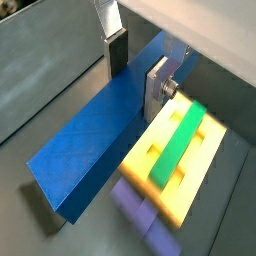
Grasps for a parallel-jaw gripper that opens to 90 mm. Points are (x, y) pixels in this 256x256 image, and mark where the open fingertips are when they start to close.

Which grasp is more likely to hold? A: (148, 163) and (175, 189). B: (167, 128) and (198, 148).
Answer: B

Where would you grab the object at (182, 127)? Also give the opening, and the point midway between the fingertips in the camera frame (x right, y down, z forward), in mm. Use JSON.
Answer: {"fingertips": [[168, 135], [189, 154]], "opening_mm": 60, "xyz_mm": [132, 32, 385]}

